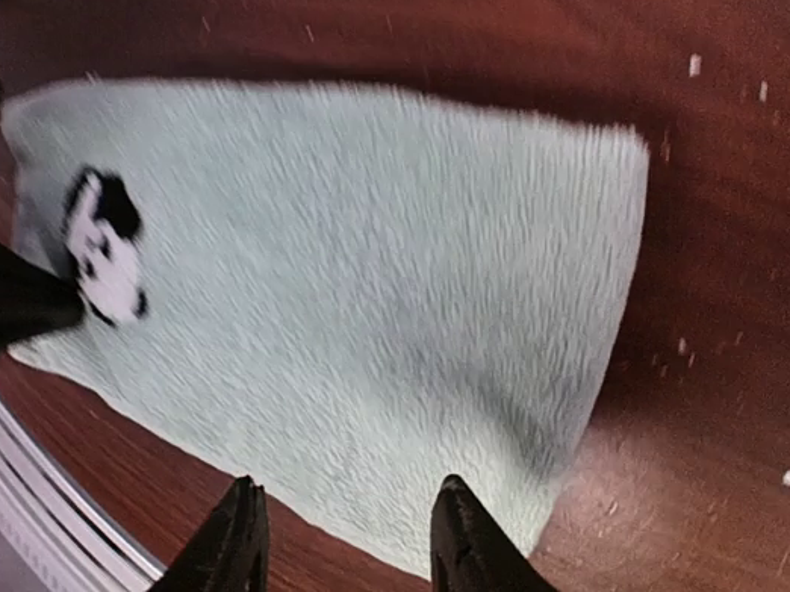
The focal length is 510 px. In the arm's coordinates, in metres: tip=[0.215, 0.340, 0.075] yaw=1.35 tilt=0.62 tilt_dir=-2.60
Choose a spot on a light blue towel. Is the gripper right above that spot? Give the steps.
Light blue towel: pixel (386, 277)
Where the gripper would land: (433, 413)
Gap right in the picture ≈ -0.014 m
Gap up in the picture ≈ 0.041 m
Picture right, in the arm's axes = (cos(yaw), sin(yaw)) = (cos(1.35), sin(1.35)) = (0.219, 0.976)
Picture up, in the arm's axes = (-sin(yaw), cos(yaw)) = (-0.976, 0.219)
Move = gap right × picture right + gap up × picture up = -0.014 × (0.219, 0.976) + 0.041 × (-0.976, 0.219) = (-0.043, -0.005) m
New position = tip + move = (0.215, 0.340) + (-0.043, -0.005) = (0.172, 0.335) m
Distance to move = √((-0.043)² + (-0.005)²) = 0.043 m
Lined up (within 0.02 m)? 0.043 ≥ 0.02, so no
